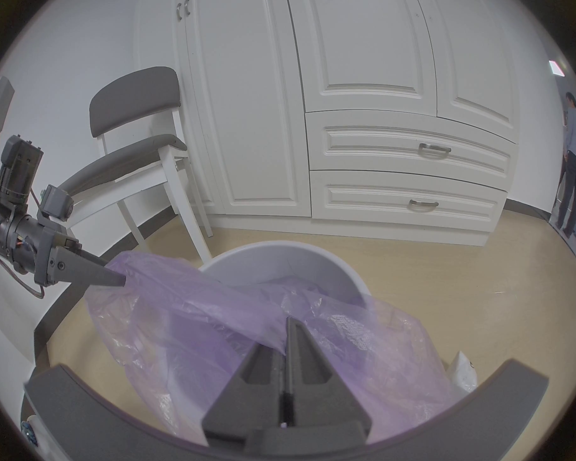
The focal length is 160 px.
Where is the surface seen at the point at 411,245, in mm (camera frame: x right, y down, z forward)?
(473, 54, 542)

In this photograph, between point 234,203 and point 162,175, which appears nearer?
point 162,175

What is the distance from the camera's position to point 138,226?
786mm

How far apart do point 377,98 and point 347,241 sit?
48.9 centimetres

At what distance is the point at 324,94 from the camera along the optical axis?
0.39 metres

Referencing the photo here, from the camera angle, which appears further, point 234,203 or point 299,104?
point 234,203

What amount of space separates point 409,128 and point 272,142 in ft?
1.41

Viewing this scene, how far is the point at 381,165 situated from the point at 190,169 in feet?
2.30

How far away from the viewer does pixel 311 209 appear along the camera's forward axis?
0.61 metres

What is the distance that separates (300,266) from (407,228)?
0.52 metres

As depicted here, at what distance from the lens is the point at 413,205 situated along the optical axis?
19.00 inches

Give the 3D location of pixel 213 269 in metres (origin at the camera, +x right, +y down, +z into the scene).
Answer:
(-0.107, 0.057, 0.220)

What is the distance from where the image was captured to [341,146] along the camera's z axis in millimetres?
459

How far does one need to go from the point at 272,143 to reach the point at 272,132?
0.117ft

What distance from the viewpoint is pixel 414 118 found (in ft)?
1.13

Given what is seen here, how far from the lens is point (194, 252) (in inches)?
26.01

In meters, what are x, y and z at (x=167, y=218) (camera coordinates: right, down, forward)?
(-0.844, -0.091, 0.987)

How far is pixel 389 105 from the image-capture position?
0.35 m

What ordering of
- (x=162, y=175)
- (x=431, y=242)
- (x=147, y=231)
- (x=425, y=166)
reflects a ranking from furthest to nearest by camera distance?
(x=147, y=231) > (x=431, y=242) > (x=425, y=166) > (x=162, y=175)

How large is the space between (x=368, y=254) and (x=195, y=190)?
2.394 feet

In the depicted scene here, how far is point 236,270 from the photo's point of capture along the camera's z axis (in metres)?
0.24

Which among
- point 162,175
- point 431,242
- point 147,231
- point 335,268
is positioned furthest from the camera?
point 147,231

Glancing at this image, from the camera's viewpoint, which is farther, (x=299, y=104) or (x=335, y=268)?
(x=299, y=104)
